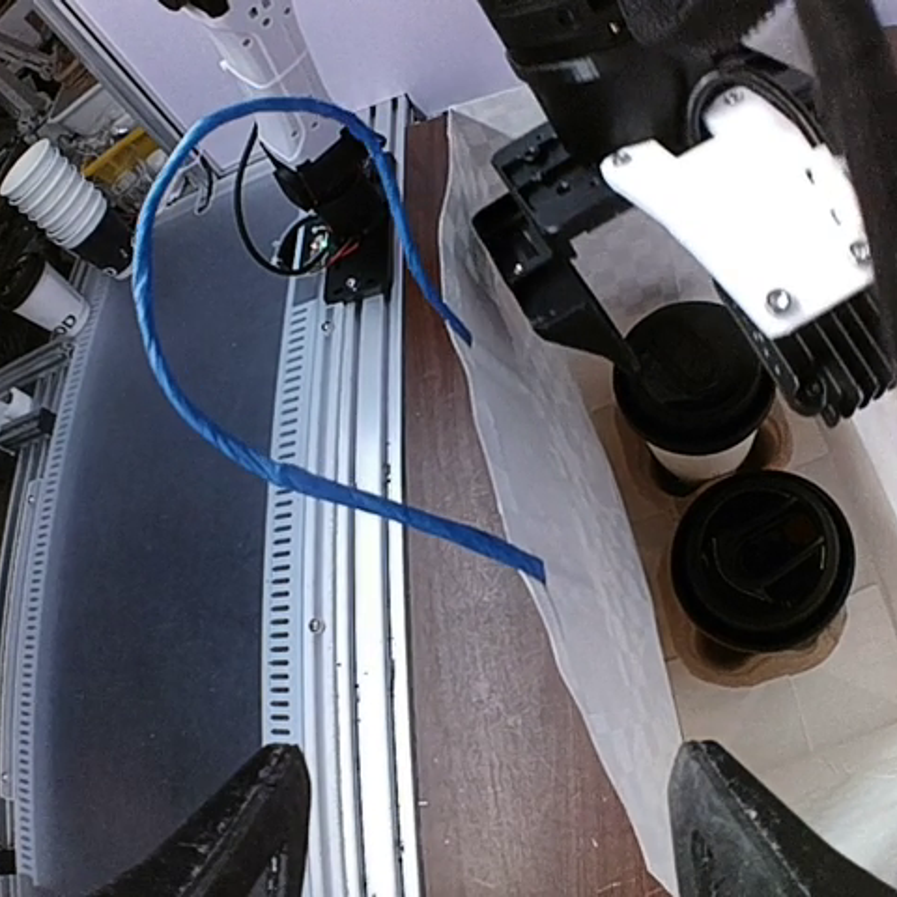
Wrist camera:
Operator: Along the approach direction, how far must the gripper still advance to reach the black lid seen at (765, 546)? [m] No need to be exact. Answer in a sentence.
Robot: The gripper's remaining advance to be level with the black lid seen at (765, 546) is 0.16 metres.
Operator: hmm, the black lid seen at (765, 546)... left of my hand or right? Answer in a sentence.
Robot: Compared with the jaws, the black lid seen at (765, 546) is off to the right.
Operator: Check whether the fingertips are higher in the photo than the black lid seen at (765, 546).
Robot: No.
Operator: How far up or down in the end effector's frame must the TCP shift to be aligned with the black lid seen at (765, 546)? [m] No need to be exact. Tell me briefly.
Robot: It's 0.06 metres down in the gripper's frame.
